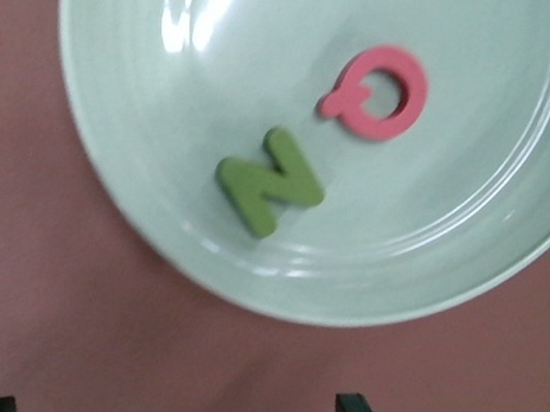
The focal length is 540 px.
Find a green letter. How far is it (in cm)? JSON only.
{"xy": [251, 184], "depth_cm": 19.3}
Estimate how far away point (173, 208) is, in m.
0.188
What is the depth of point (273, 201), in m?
0.200
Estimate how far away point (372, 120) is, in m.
0.193
